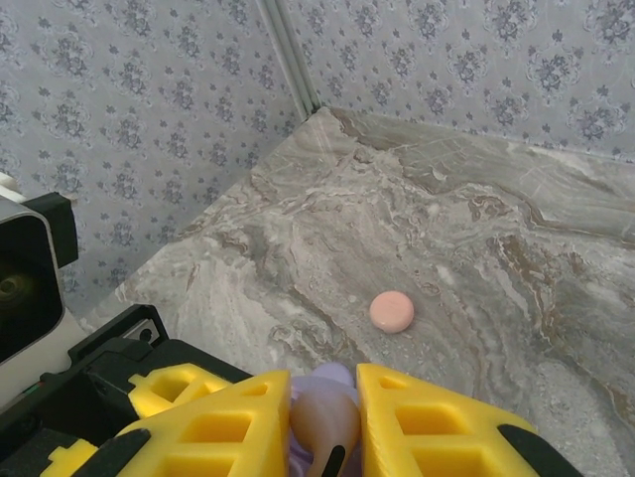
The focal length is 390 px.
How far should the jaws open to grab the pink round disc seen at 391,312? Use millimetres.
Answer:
~49 mm
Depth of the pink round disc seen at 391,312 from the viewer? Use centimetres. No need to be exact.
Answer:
~43 cm
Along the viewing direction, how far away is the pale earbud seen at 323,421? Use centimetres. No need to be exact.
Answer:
~8 cm
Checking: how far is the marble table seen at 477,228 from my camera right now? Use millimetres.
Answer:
~491 mm
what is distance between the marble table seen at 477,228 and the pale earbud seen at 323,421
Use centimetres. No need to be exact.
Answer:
~46 cm
